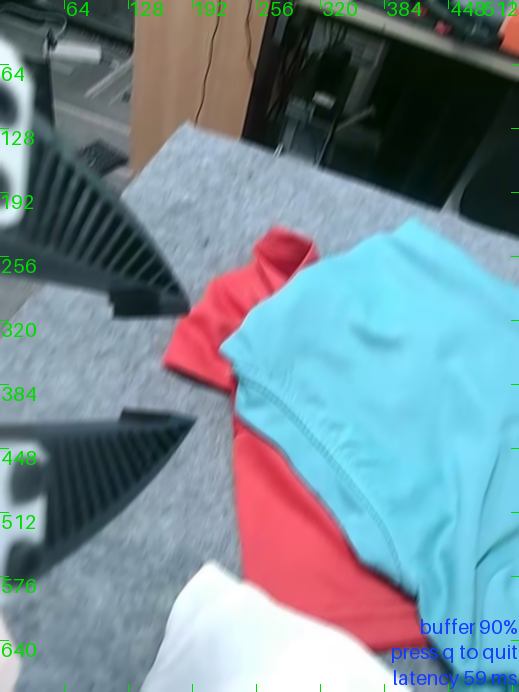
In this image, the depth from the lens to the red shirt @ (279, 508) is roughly 0.245 metres.
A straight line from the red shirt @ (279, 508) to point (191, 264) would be 0.183 metres long.
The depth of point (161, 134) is 1.382 metres.
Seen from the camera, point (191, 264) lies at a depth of 0.348 metres.
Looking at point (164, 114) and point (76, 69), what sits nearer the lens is point (164, 114).
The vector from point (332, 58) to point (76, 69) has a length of 0.944 metres.
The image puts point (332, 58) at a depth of 1.423 metres.
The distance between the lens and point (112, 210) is 0.100 metres.
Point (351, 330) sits 0.292 metres from the camera.
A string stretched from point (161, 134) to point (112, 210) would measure 1.422 metres.
